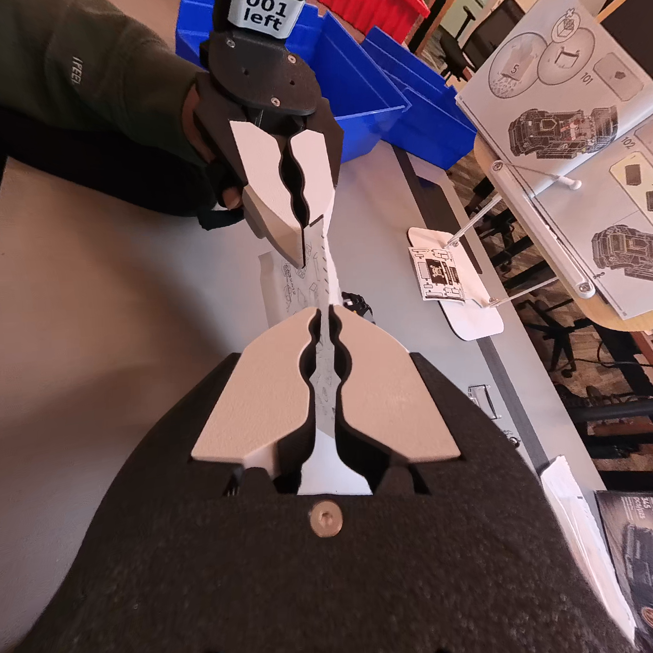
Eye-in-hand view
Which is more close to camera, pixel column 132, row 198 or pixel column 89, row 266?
That's pixel column 89, row 266.

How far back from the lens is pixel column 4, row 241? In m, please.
The depth is 0.199 m.

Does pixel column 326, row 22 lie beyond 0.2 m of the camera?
yes

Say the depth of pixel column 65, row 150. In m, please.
0.230 m, roughly.

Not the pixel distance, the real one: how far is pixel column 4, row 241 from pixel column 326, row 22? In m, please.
Straight line: 0.580 m.

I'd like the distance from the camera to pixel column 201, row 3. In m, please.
Somewhere near 0.318 m.

